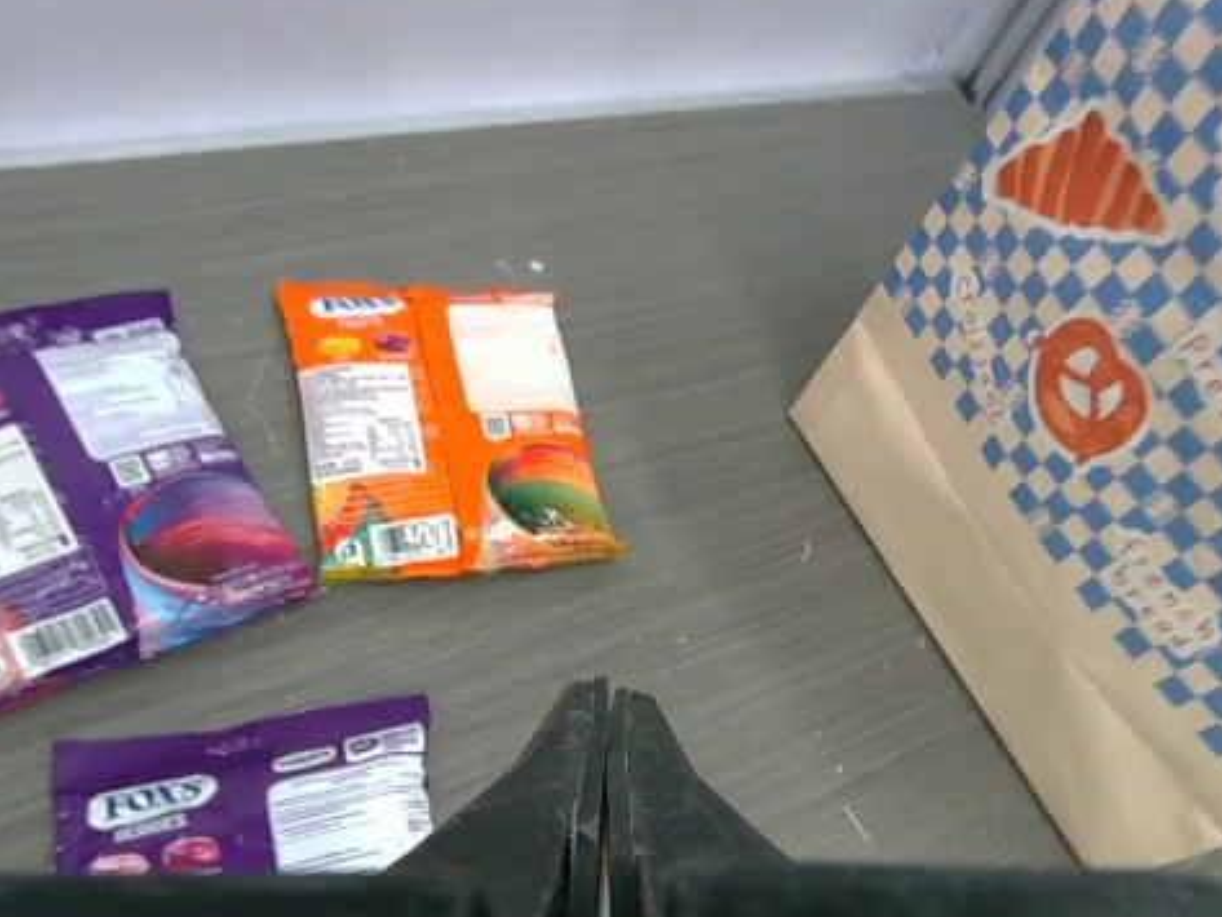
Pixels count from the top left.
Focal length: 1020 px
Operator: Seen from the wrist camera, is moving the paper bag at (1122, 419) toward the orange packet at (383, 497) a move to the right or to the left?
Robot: left
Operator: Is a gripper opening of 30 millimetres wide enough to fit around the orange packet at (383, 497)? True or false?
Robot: false
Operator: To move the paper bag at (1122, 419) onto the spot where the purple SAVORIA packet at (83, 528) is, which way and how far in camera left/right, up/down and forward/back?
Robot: 386 millimetres left, 39 millimetres down and 15 millimetres forward
